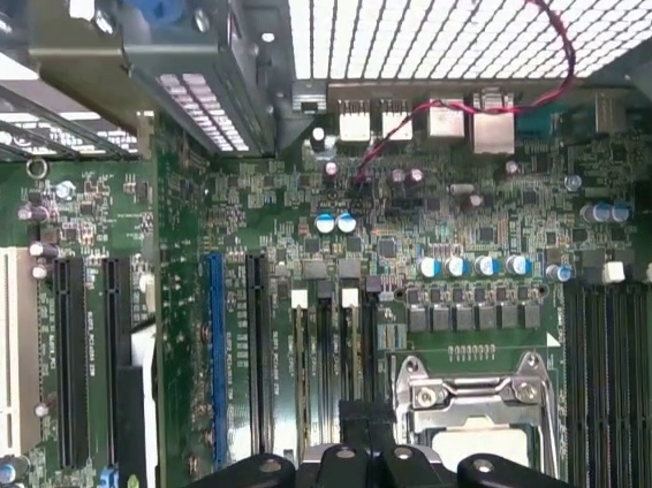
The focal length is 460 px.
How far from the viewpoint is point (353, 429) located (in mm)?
134

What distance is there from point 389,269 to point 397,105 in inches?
2.81

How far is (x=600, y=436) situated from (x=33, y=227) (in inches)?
10.68

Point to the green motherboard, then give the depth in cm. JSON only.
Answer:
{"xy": [430, 218], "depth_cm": 20.7}

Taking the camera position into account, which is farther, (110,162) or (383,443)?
(110,162)

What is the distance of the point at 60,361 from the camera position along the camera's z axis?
19.6 cm

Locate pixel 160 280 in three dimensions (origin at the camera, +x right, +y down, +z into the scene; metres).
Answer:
(-0.048, 0.011, 0.134)

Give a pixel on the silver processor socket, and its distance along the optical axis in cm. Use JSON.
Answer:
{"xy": [476, 396], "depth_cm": 20.1}

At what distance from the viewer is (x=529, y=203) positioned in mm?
207

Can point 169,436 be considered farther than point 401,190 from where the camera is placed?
No

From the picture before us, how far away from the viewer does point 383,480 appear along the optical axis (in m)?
0.111

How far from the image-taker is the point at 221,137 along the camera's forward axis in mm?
169

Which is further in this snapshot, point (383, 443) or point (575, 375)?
point (575, 375)

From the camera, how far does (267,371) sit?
20.2 centimetres

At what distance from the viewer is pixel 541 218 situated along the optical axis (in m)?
0.208

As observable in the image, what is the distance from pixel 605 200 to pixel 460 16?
134mm

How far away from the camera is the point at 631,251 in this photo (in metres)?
0.203

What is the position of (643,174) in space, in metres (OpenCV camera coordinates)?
(0.150, -0.033, 0.210)

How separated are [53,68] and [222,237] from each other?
0.110 m
